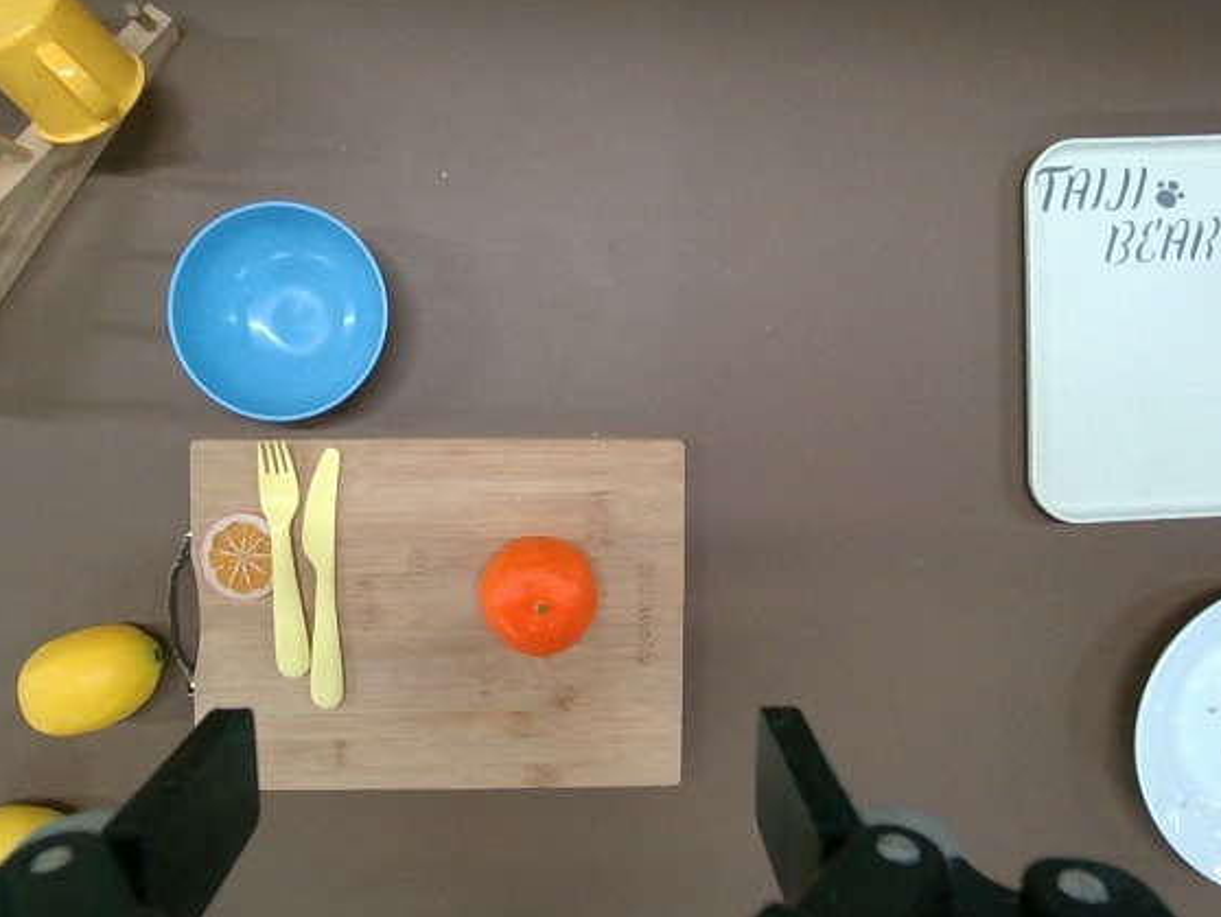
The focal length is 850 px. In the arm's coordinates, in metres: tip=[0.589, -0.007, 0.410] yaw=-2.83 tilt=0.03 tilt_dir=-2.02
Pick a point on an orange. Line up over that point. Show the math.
Orange: at (539, 592)
Going straight down, the gripper lands at: (536, 458)
Error right in the image ~ 0.000 m
Error up in the image ~ -0.074 m
Image right, in the arm's axes = (cos(yaw), sin(yaw)) = (cos(-2.83), sin(-2.83)) = (-0.952, -0.307)
Image up, in the arm's axes = (-sin(yaw), cos(yaw)) = (0.307, -0.952)
Move = error right * image right + error up * image up = 0.000 * (-0.952, -0.307) + (-0.074) * (0.307, -0.952) = (-0.023, 0.070) m
New position = tip + move = (0.589, -0.007) + (-0.023, 0.070) = (0.566, 0.063) m
Length of the move = sqrt((-0.023)**2 + 0.070**2) = 0.074 m
Lined up before the move (within 0.02 m)? 0.074 >= 0.02, so no
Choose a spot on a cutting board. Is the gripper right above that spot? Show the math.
Cutting board: at (447, 707)
Going straight down, the gripper lands at: (536, 458)
Error right in the image ~ -0.065 m
Error up in the image ~ -0.168 m
Image right, in the arm's axes = (cos(yaw), sin(yaw)) = (cos(-2.83), sin(-2.83)) = (-0.952, -0.307)
Image up, in the arm's axes = (-sin(yaw), cos(yaw)) = (0.307, -0.952)
Move = error right * image right + error up * image up = -0.065 * (-0.952, -0.307) + (-0.168) * (0.307, -0.952) = (0.010, 0.180) m
New position = tip + move = (0.589, -0.007) + (0.010, 0.180) = (0.599, 0.173) m
Length of the move = sqrt(0.010**2 + 0.180**2) = 0.180 m
Lined up (within 0.02 m)? 0.180 >= 0.02, so no
